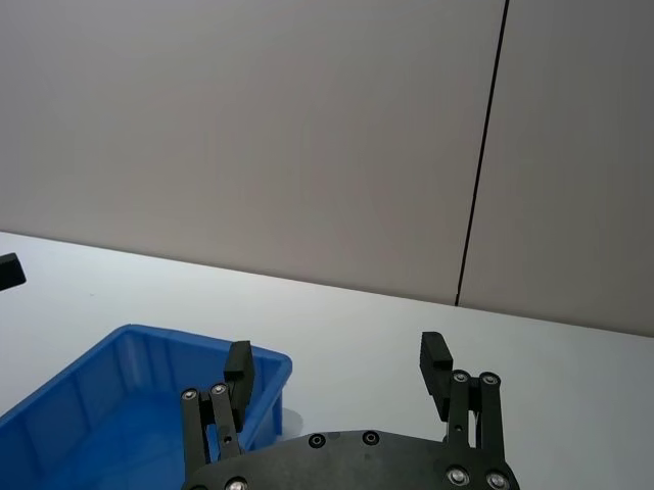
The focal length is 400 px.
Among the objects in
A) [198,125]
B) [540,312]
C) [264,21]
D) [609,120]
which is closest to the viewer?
[609,120]

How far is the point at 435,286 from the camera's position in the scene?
0.58 m

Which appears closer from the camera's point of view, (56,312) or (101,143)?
(56,312)

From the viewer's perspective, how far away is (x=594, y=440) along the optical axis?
1.207 ft

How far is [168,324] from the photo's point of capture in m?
0.52

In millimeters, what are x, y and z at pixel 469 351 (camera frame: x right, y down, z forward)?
(172, 127, 480)

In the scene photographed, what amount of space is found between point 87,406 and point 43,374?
0.423ft

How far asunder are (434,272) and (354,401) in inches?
9.35

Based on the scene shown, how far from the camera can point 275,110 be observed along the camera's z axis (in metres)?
0.54

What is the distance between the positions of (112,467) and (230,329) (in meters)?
0.21

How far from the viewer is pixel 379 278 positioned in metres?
0.60

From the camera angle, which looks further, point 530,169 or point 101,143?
point 101,143

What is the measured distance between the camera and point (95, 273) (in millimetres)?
634

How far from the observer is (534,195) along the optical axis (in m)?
0.49

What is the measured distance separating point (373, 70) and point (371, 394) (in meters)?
0.38

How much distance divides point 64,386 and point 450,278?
46.0cm

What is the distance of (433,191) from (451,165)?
0.04 meters

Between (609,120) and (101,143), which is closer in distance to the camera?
(609,120)

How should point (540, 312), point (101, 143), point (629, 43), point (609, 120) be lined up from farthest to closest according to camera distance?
1. point (101, 143)
2. point (540, 312)
3. point (609, 120)
4. point (629, 43)

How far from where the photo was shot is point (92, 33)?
57.2 centimetres

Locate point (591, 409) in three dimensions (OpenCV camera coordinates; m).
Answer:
(0.267, 0.166, 0.401)

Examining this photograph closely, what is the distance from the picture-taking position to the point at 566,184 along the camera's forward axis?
473mm

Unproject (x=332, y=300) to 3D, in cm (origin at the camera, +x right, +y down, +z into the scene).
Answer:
(1.0, 7.9, 57.8)
